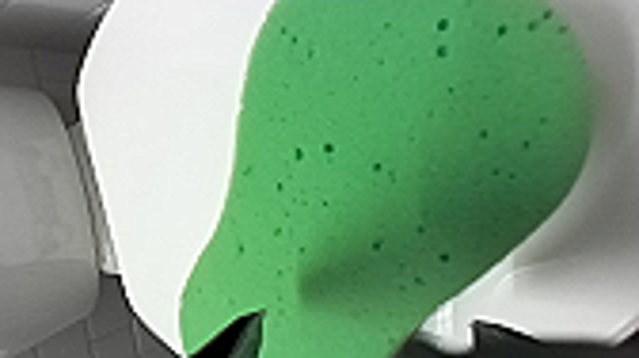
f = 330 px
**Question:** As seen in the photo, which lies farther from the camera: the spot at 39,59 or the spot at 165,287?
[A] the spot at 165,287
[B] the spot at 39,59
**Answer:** [B] the spot at 39,59

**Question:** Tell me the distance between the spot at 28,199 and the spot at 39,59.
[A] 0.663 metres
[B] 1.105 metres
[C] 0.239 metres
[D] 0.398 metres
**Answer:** [D] 0.398 metres

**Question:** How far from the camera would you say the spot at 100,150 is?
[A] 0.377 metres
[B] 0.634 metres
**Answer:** [A] 0.377 metres

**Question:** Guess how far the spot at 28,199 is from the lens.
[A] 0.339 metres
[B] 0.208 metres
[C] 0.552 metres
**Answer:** [A] 0.339 metres

